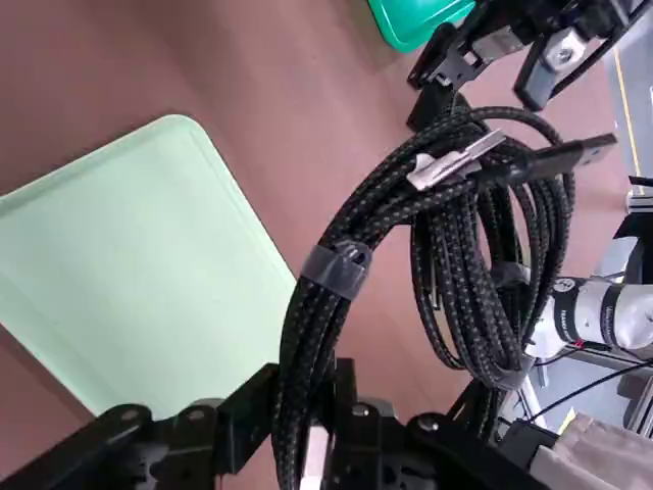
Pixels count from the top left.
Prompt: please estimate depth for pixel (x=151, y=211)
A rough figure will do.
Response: Around 44 centimetres

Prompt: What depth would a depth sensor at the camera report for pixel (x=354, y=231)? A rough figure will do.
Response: Around 14 centimetres

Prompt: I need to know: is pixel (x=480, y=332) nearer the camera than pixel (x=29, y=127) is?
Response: Yes

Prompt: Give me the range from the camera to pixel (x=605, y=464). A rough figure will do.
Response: Around 133 centimetres

